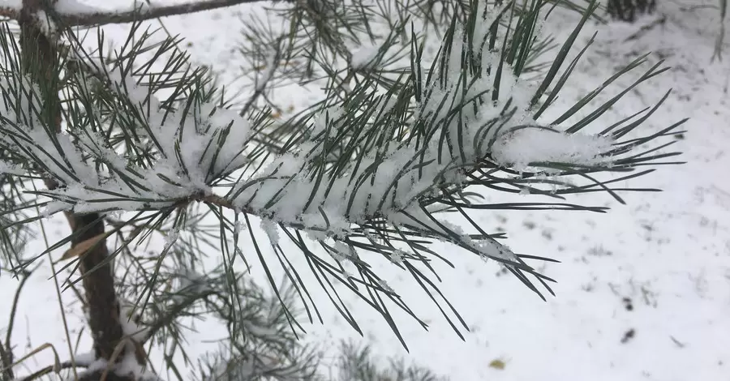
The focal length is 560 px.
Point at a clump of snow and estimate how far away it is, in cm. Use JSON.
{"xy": [548, 147], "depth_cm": 21.4}
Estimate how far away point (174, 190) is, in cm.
28.1
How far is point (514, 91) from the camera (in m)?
0.230
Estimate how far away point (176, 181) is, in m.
0.276
